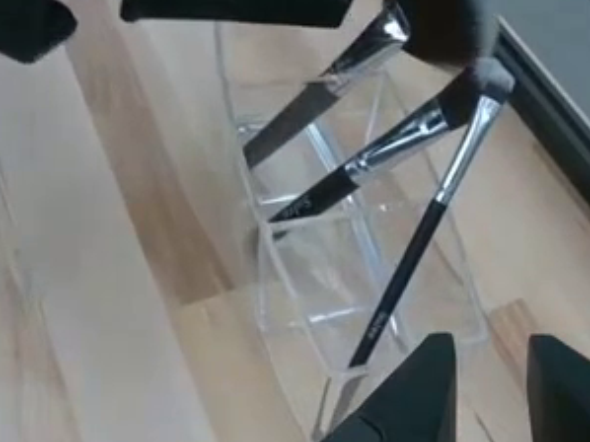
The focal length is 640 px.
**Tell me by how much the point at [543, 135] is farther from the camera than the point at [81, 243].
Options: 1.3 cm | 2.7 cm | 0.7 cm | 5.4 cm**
5.4 cm

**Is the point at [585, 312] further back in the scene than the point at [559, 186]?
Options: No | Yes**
No

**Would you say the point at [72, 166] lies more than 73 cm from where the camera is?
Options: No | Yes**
No

